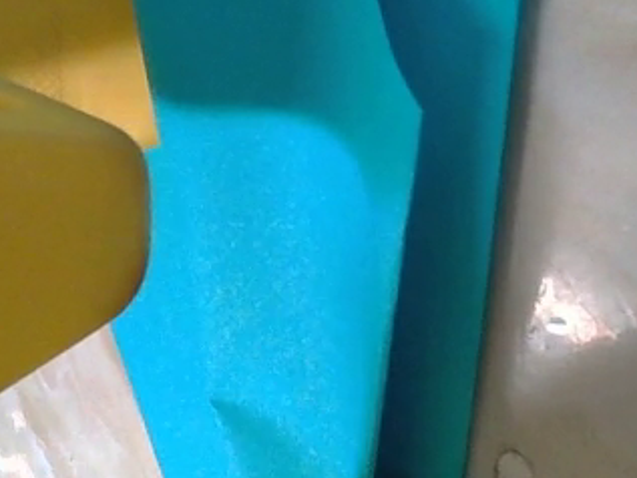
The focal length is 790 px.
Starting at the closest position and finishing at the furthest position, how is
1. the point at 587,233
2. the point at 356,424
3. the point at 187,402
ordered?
the point at 587,233
the point at 356,424
the point at 187,402

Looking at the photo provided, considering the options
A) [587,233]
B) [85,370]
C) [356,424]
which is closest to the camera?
[587,233]

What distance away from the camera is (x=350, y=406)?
92 mm

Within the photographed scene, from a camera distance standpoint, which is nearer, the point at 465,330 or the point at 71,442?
the point at 465,330

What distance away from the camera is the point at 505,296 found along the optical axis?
0.247 feet

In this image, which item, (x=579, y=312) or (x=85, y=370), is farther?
(x=85, y=370)

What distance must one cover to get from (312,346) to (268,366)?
1.0cm

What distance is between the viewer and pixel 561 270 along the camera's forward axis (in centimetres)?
7.0

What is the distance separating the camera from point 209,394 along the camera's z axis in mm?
117

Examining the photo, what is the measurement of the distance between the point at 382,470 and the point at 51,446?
4.56 inches

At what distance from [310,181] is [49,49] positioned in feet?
0.136

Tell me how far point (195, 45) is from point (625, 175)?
0.056m

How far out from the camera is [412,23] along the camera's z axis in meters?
0.076

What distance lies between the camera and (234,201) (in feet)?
0.333

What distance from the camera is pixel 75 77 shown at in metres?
0.106

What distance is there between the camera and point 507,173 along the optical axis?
0.073 metres

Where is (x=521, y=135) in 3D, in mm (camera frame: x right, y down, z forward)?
(18, -9, 71)

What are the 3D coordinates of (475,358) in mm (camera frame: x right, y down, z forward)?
(16, 12, 78)

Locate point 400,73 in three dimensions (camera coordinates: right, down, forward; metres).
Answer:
(0.008, -0.016, 0.077)

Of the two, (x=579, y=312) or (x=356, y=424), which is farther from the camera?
(x=356, y=424)

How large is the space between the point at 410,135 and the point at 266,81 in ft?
0.072

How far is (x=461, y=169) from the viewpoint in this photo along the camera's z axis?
75 millimetres
